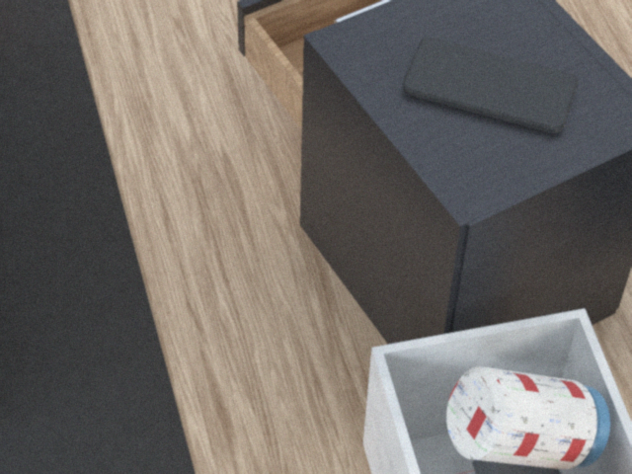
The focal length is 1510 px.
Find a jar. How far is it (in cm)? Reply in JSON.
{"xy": [526, 419], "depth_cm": 124.9}
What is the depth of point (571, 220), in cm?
137.1
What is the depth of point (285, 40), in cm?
165.1
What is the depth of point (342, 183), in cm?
147.8
